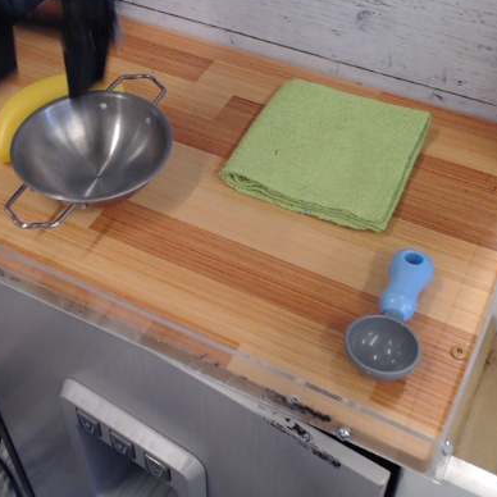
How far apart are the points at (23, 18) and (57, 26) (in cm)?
2.1
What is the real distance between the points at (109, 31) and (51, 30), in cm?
3.6
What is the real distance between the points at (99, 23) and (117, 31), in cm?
1.1
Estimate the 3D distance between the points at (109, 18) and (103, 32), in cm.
0.8
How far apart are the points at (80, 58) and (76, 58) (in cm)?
0.2
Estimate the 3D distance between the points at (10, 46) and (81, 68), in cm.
6.7
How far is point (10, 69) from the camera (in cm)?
47.5
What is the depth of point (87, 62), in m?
0.425
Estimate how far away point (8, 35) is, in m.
0.464
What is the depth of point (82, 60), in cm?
42.4
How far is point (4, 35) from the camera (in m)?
0.460
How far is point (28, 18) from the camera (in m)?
0.432
